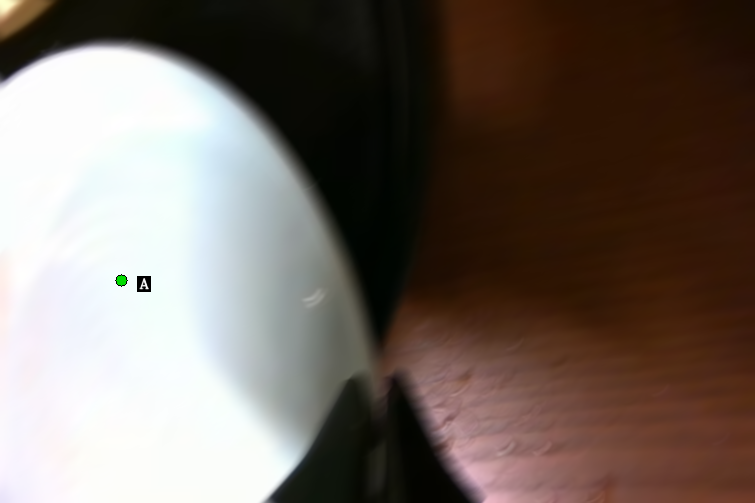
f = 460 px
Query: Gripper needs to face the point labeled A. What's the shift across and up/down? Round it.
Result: left by 7 cm and up by 1 cm
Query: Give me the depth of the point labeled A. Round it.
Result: roughly 13 cm
